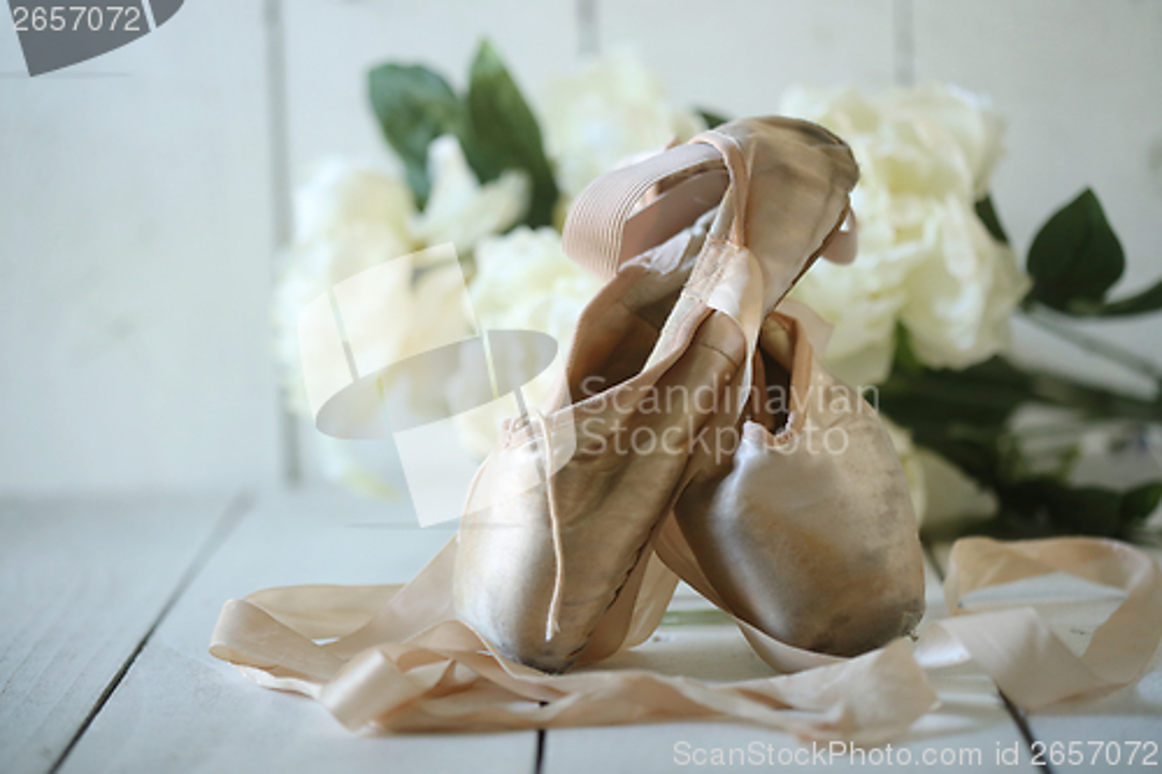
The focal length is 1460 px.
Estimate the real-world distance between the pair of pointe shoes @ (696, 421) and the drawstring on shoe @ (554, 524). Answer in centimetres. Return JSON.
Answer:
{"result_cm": 6.5}
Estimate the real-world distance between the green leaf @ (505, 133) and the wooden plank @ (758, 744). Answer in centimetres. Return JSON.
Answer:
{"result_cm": 39.3}
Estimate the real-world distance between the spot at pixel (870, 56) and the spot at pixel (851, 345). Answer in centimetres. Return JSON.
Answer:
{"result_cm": 24.3}
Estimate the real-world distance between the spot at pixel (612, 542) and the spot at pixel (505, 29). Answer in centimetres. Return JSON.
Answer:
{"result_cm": 45.4}
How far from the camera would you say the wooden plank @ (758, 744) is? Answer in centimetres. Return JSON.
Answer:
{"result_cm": 47.4}
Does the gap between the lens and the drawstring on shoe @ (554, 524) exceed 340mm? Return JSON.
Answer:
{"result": true}
